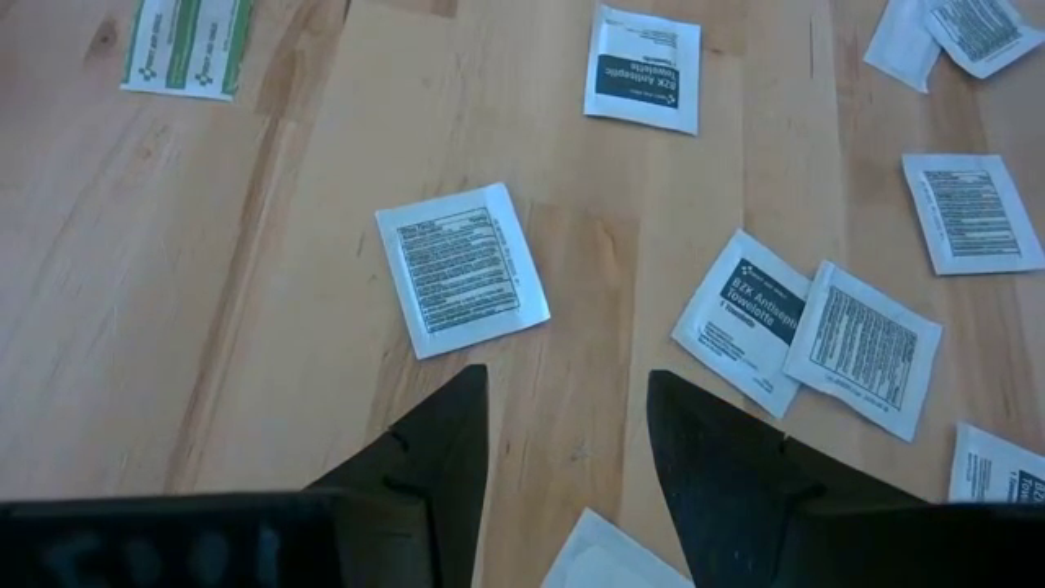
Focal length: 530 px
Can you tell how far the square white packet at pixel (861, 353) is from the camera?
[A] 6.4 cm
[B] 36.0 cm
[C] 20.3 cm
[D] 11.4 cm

C

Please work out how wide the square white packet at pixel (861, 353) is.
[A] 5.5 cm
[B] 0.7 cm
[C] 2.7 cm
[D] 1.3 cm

A

